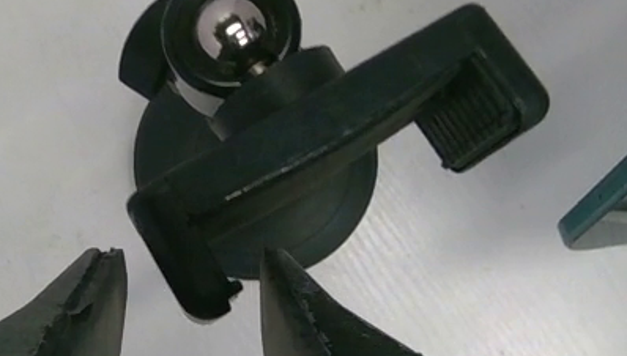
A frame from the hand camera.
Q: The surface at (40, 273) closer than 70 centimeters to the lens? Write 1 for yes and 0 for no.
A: 1
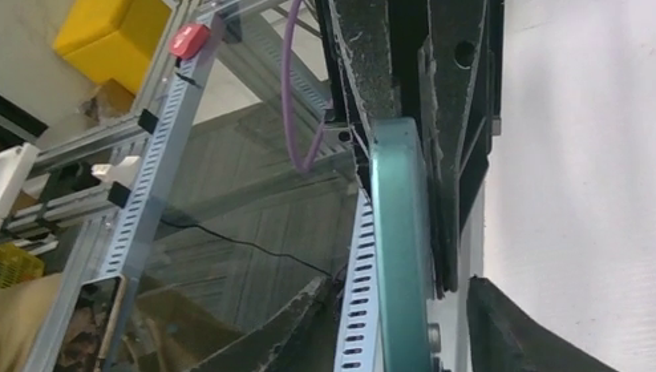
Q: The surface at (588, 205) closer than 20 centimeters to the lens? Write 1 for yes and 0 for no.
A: 0
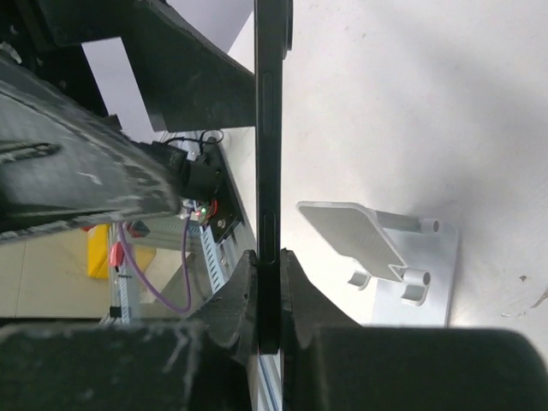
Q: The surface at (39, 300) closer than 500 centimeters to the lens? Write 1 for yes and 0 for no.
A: 1
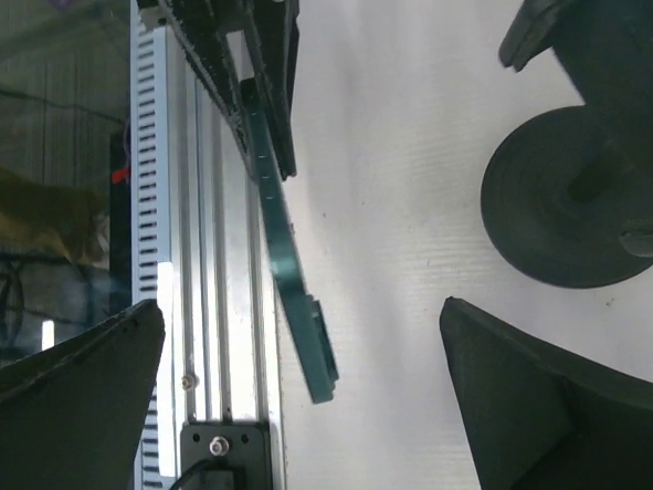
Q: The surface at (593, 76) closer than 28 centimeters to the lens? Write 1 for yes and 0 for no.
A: 1
